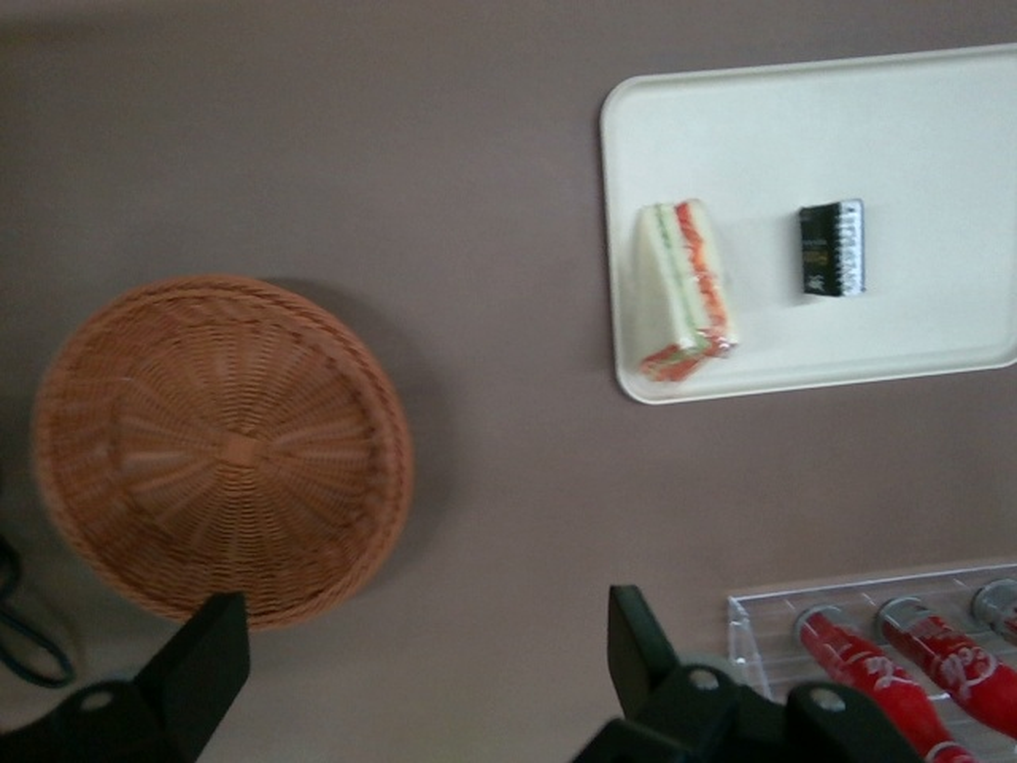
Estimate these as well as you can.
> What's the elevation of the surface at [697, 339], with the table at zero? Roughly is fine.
0.11 m
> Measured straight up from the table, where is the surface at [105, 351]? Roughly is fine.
0.04 m
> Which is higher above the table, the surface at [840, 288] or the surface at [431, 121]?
the surface at [840, 288]
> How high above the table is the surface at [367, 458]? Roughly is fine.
0.02 m
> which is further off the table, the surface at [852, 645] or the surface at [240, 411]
the surface at [852, 645]
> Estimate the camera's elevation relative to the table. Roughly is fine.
0.53 m
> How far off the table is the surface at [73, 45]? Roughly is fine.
0.00 m
